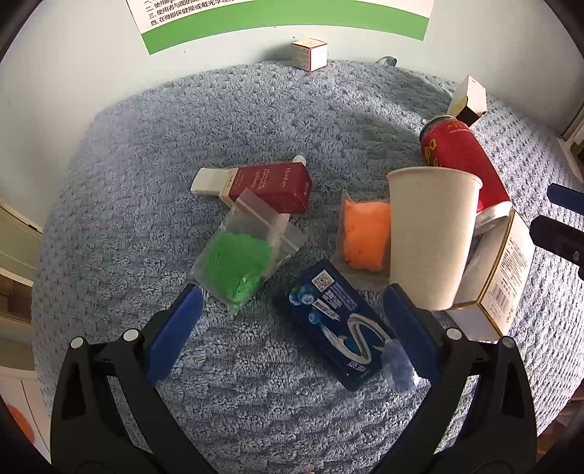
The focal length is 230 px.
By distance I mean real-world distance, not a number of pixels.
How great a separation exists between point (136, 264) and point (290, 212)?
0.158m

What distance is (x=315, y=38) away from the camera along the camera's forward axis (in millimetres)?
266

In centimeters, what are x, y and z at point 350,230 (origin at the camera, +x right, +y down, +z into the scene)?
(4.2, 0.2, 16.1)

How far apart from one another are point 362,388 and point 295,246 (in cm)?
12.4

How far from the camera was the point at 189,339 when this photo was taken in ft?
0.496

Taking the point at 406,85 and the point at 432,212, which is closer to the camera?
the point at 432,212

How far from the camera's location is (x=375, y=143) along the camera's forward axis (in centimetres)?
21.6

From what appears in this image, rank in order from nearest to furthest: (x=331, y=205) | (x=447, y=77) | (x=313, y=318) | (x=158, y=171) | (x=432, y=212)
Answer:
(x=432, y=212) → (x=313, y=318) → (x=331, y=205) → (x=158, y=171) → (x=447, y=77)

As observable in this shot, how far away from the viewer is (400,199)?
12.9 centimetres

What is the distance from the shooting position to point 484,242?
0.156 meters

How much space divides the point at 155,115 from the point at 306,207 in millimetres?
289

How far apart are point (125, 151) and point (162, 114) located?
7.8 cm

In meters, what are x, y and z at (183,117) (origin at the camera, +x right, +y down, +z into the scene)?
(-0.150, -0.152, 0.251)

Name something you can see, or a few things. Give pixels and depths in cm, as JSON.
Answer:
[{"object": "blue towel", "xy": [256, 120], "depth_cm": 23.7}, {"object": "dark red carton", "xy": [270, 186], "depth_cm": 15.7}, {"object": "white paper cup", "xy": [431, 237], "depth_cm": 11.5}, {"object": "dark blue packet", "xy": [334, 325], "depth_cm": 13.6}]

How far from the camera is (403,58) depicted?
0.279 meters

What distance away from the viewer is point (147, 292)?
0.545 feet

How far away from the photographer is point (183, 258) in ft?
0.582

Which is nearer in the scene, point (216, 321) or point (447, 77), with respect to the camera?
point (216, 321)
